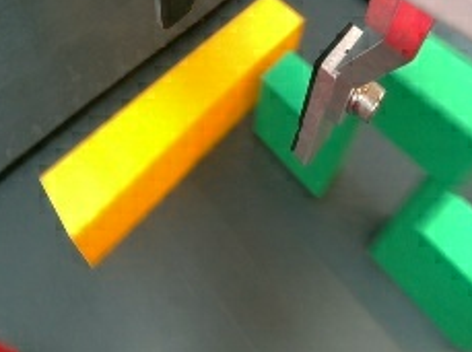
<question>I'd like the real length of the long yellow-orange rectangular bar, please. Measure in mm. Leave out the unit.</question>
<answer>196</answer>
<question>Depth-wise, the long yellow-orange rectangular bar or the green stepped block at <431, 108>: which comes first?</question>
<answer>green stepped block</answer>
